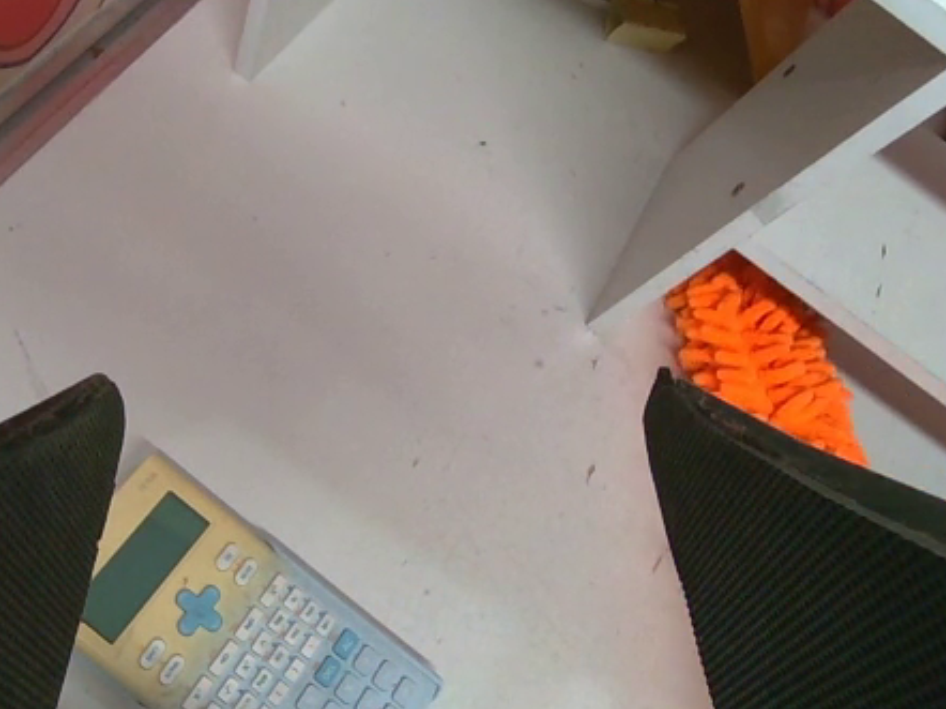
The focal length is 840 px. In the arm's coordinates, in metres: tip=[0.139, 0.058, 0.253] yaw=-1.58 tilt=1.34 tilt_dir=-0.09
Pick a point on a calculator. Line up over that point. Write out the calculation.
Calculator: at (266, 669)
Where the gripper would land: (208, 566)
Error right in the image ~ 0.026 m
Error up in the image ~ -0.039 m
Image right, in the arm's axes = (cos(yaw), sin(yaw)) = (cos(-1.58), sin(-1.58)) = (-0.009, -1.000)
Image up, in the arm's axes = (-sin(yaw), cos(yaw)) = (1.000, -0.009)
Move = error right * image right + error up * image up = 0.026 * (-0.009, -1.000) + (-0.039) * (1.000, -0.009) = (-0.039, -0.026) m
Goal = tip + move = (0.139, 0.058) + (-0.039, -0.026) = (0.100, 0.032) m
Distance to move = sqrt((-0.039)**2 + (-0.026)**2) = 0.047 m
Lined up before the move (within 0.02 m)? 0.047 >= 0.02, so no
